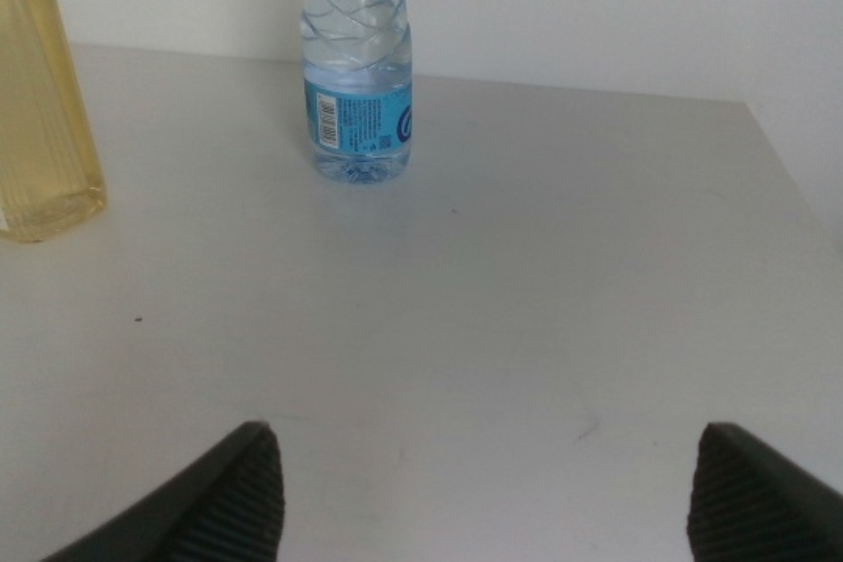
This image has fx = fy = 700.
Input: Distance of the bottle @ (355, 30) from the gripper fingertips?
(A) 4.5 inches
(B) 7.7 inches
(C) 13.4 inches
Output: (C) 13.4 inches
